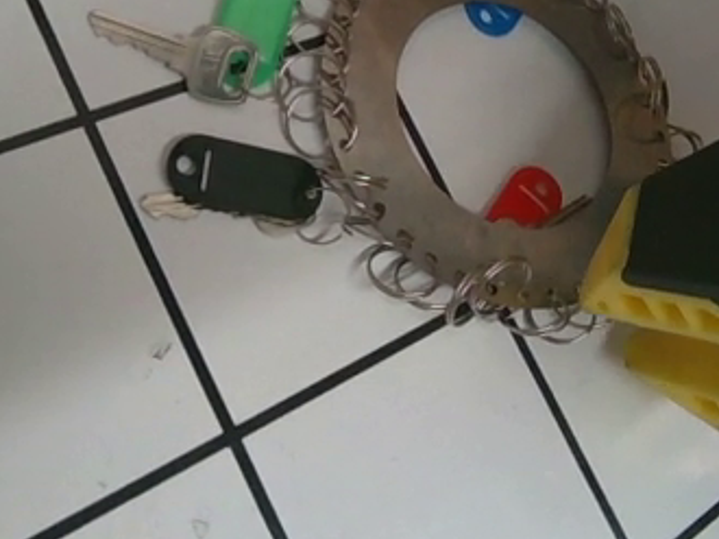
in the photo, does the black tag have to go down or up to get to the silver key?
up
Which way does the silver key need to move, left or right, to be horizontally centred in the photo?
right
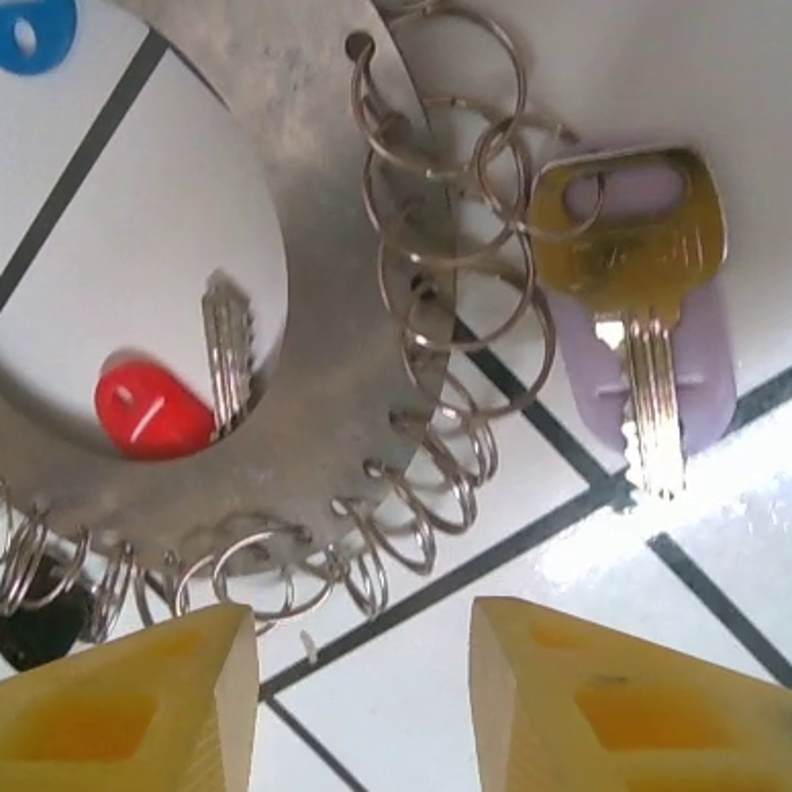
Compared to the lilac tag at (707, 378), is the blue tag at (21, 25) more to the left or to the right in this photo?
left
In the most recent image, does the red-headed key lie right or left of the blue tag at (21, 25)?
right
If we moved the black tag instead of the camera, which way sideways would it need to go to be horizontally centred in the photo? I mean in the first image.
right
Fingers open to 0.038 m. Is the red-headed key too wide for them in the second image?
Nope.
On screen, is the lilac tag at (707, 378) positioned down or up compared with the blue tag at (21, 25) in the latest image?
down
